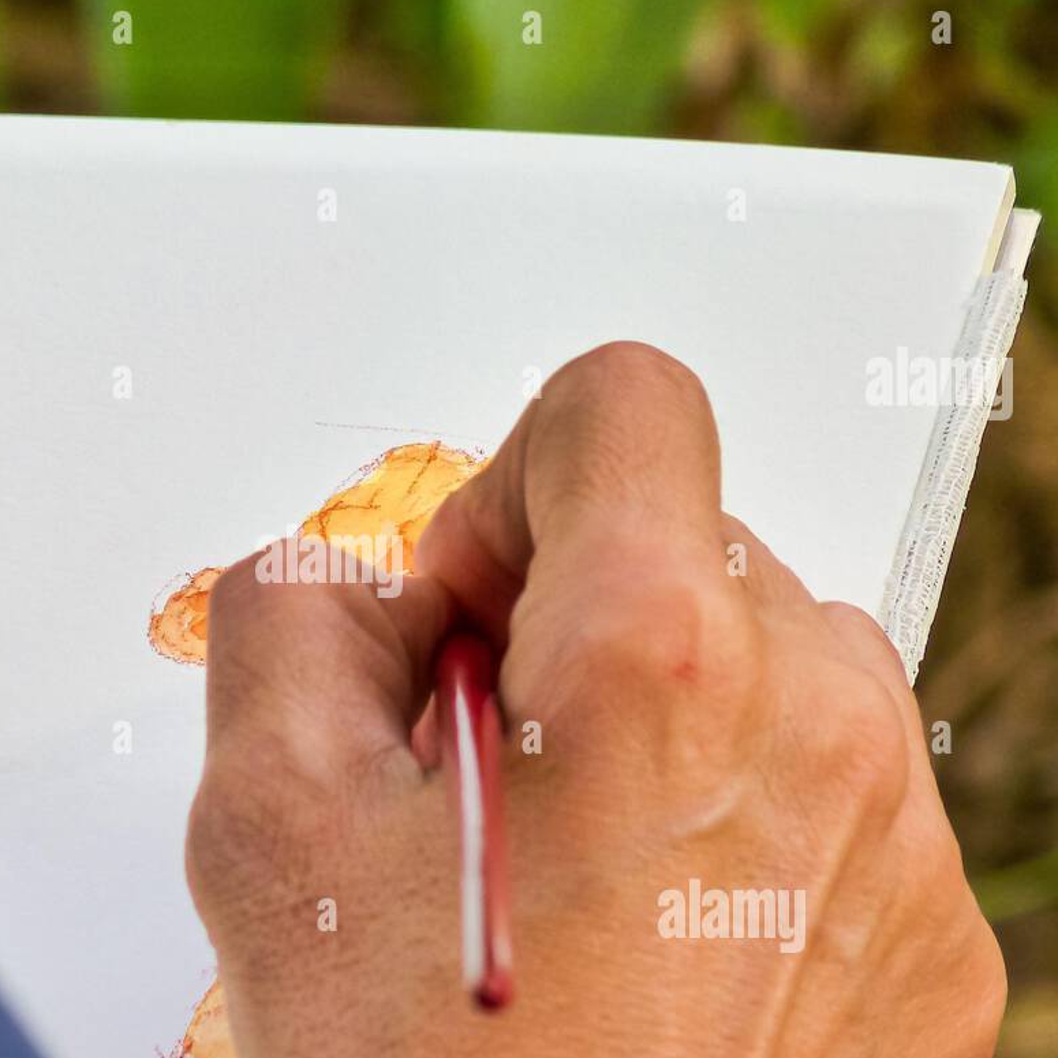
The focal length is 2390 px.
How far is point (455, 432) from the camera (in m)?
0.34
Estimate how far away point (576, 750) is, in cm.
28.7
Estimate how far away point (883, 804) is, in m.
0.30
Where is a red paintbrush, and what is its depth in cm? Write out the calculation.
Position in the image: (478, 814)
Opposite edges: (464, 632), (493, 1009)
Span in pixels = sqrt((493 - 464)^2 + (1009 - 632)^2) = 378 px
Actual span: about 4.4 cm
Depth = focal length * actual span / span in pixels = 2390 * 4.4 / 378 = 27.8 cm
